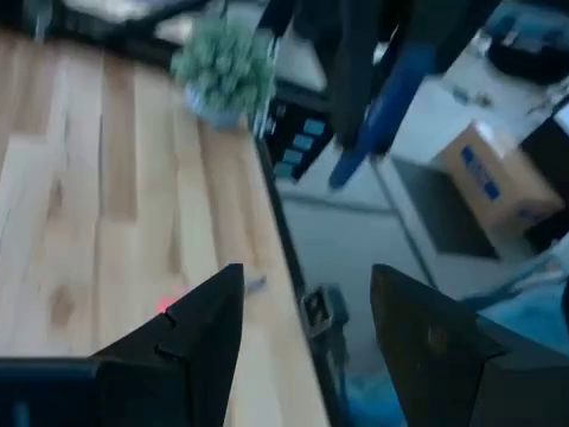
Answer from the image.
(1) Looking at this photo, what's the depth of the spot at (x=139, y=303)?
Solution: 37.3cm
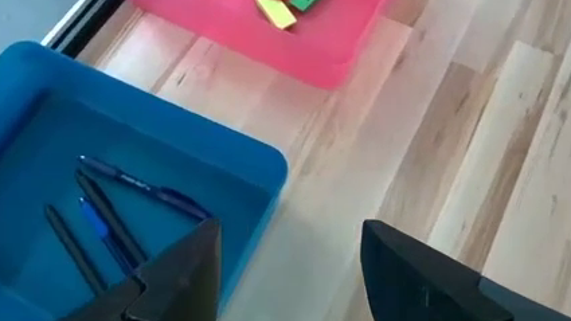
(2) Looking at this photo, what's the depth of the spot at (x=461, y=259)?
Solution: 34.0cm
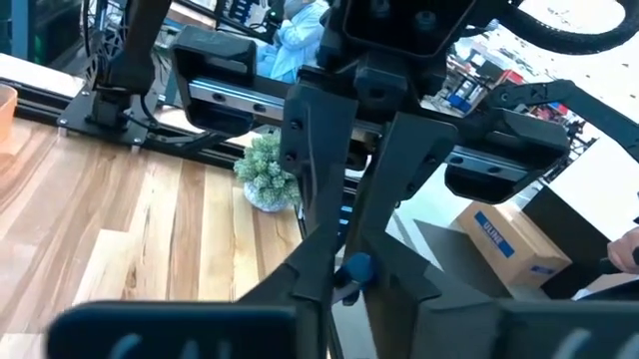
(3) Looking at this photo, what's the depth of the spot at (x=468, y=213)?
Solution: 319.6cm
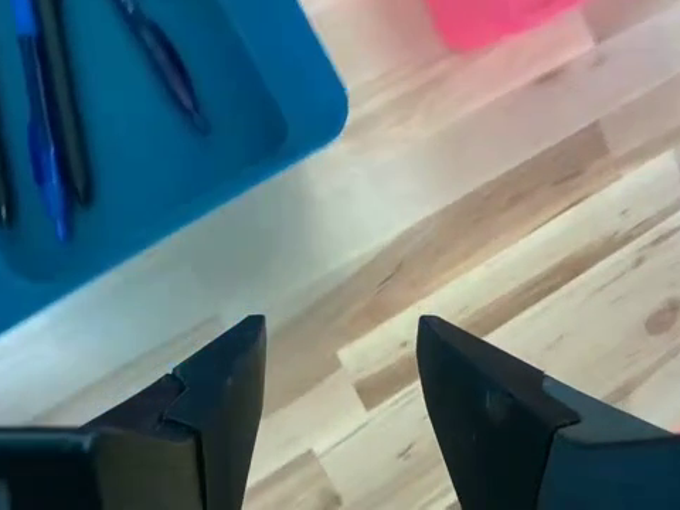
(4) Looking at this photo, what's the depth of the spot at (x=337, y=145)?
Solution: 26.8cm
